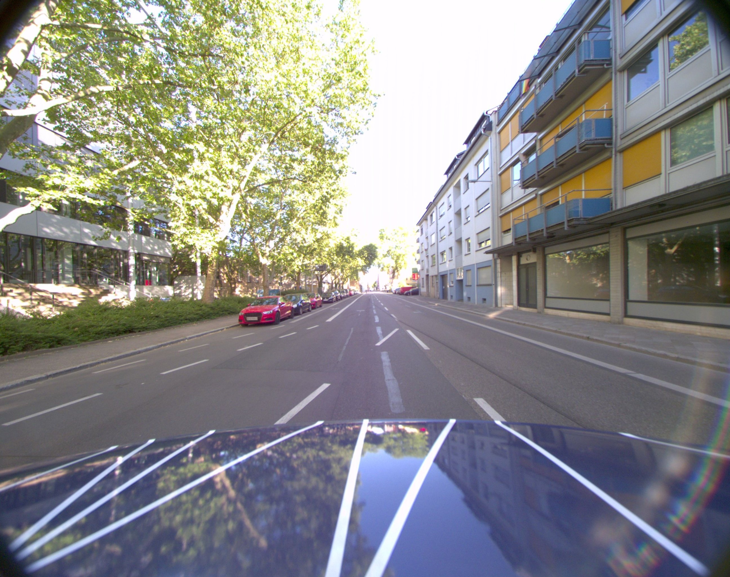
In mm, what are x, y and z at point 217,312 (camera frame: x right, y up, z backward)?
(-8408, -1169, -14515)

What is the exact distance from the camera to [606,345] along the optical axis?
6.95 meters

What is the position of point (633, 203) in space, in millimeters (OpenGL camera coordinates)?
(8822, 2904, -8455)

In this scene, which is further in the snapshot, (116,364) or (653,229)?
(653,229)

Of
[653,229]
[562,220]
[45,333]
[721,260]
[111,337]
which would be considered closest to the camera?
[45,333]

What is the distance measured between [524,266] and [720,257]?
462 inches

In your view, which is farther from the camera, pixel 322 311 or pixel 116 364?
pixel 322 311

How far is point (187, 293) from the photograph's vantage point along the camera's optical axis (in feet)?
121

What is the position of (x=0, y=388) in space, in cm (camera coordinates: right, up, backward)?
(-702, -186, -491)

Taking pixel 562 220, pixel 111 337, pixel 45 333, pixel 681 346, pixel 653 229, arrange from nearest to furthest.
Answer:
pixel 681 346 < pixel 45 333 < pixel 653 229 < pixel 111 337 < pixel 562 220

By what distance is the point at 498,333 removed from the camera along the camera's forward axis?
9.33 meters

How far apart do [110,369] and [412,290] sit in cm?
5056

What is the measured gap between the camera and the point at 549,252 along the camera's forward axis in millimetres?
12420

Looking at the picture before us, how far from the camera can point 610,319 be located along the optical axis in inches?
372

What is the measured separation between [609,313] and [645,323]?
1.28 meters

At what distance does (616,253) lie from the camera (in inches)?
355

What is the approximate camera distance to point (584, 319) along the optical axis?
10.5 metres

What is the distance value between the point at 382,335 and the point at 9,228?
1062cm

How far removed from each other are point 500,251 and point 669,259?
748 cm

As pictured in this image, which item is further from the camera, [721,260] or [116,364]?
[721,260]

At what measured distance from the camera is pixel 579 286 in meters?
12.8

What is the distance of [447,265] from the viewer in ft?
94.8

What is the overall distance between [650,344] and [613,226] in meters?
4.43
